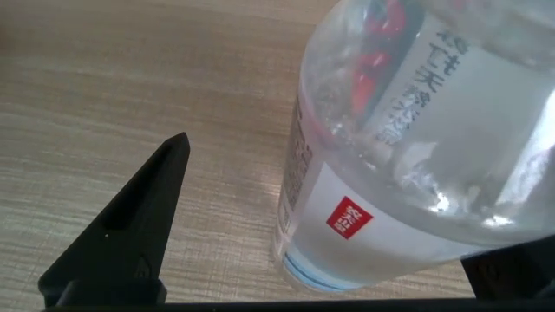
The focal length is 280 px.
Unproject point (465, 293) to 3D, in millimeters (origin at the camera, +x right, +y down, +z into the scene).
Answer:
(125, 94, 181)

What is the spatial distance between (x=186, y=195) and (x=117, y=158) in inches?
2.42

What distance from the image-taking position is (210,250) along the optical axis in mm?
185

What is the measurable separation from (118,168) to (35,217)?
0.060 meters

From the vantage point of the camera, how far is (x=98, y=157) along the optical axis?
0.208 meters

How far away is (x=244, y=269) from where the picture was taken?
18.1cm

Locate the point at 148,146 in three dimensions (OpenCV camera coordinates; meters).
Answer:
(-0.098, -0.004, 0.214)

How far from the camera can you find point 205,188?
8.00 inches

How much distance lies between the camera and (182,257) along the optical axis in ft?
0.598

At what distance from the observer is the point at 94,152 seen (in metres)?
0.209

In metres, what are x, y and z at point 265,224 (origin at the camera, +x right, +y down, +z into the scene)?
(-0.007, 0.051, 0.194)

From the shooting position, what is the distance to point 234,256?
18.4 cm

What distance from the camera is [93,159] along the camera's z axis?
0.678 feet

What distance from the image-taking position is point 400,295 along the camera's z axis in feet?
0.584
